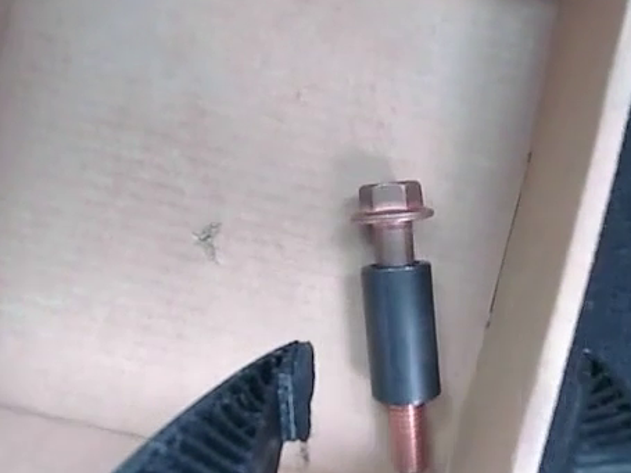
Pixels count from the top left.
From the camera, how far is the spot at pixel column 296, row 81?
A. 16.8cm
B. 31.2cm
A
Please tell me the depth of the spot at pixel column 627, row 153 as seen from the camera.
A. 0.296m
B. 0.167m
B
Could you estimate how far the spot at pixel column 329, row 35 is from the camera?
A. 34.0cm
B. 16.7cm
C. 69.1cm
B
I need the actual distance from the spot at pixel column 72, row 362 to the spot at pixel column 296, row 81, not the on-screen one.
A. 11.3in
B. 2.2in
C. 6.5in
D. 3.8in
D
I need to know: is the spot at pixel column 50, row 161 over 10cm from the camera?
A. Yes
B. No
A
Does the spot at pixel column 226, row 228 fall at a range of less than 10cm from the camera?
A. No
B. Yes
A
